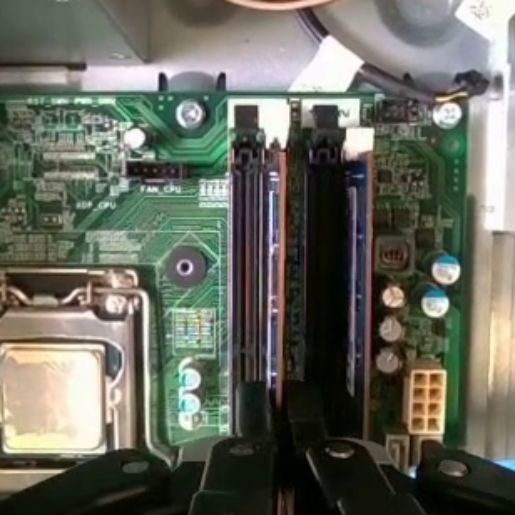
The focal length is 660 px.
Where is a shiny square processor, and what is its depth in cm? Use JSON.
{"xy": [52, 385], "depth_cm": 18.9}
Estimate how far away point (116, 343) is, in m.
0.189
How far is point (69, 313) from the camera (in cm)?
18.9
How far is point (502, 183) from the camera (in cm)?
19.4
